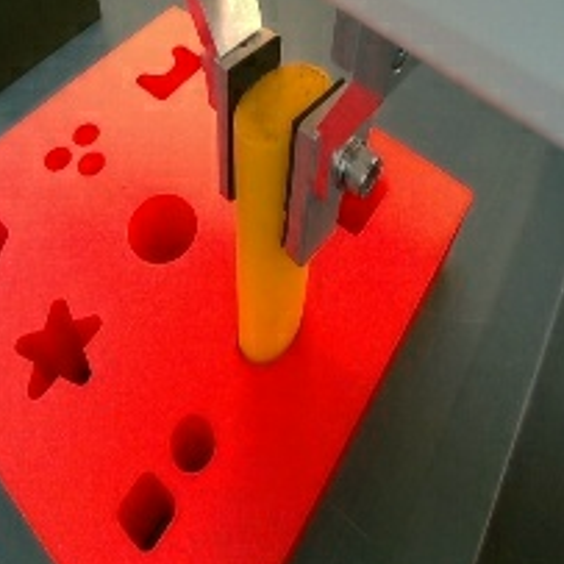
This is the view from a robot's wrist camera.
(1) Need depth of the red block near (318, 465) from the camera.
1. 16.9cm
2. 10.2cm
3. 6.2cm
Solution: 1.
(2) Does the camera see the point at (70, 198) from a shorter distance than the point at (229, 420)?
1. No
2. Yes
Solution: 1.
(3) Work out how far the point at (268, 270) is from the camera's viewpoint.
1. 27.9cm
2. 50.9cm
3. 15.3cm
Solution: 3.
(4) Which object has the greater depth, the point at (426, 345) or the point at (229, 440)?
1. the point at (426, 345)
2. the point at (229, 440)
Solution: 1.
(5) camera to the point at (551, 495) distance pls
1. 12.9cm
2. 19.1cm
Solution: 2.
